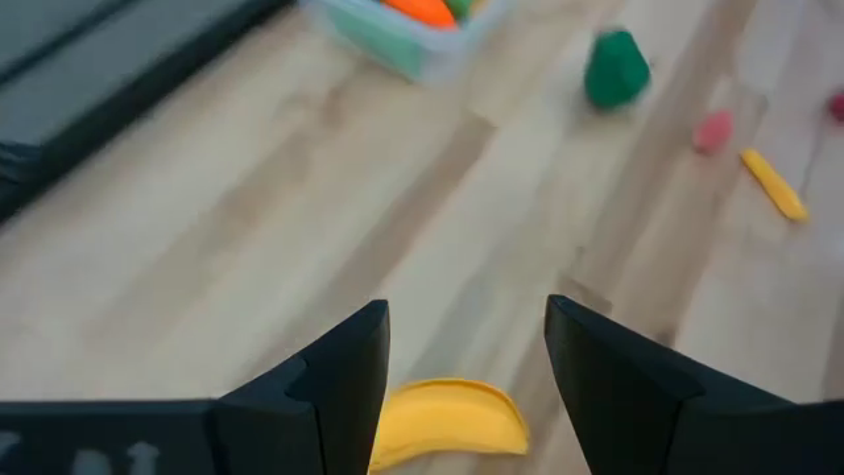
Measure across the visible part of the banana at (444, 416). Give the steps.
Physical size ≈ 3.6 cm
Edge pixels: (439, 379), (449, 450)
Apparent size = √((449 - 439)² + (450 - 379)²) = 72 px
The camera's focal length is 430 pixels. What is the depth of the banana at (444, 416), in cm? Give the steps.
Depth = focal length · physical size / apparent size = 430 · 3.6 / 72 = 21.5 cm
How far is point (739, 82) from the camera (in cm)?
38.0
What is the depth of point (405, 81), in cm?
35.3
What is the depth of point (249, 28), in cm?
36.5
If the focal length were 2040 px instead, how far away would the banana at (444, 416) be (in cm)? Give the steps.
Depth = focal length · physical size / apparent size = 2040 · 3.6 / 72 = 102.0 cm
